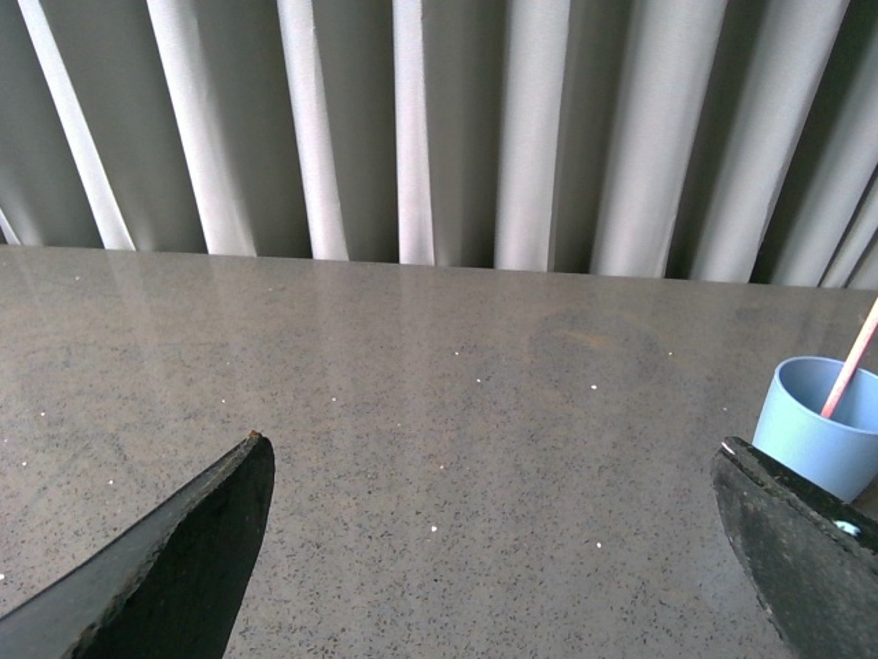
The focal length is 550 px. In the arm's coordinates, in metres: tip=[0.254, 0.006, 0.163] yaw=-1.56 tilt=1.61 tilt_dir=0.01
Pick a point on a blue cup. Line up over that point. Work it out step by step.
Blue cup: at (825, 431)
Where the gripper would land: below the picture
Offset right in the picture ≈ 0.230 m
Offset up in the picture ≈ 0.184 m
Picture right, in the arm's axes = (cos(yaw), sin(yaw)) = (cos(-1.56), sin(-1.56)) = (0.011, -1.000)
Picture up, in the arm's axes = (-sin(yaw), cos(yaw)) = (1.000, 0.011)
Move = offset right · picture right + offset up · picture up = 0.230 · (0.011, -1.000) + 0.184 · (1.000, 0.011) = (0.187, -0.228) m
Target = tip + move = (0.254, 0.006) + (0.187, -0.228) = (0.441, -0.222) m
Distance to move = √(0.187² + (-0.228)²) = 0.295 m
Lined up to begin with (within 0.02 m)? 0.295 ≥ 0.02, so no
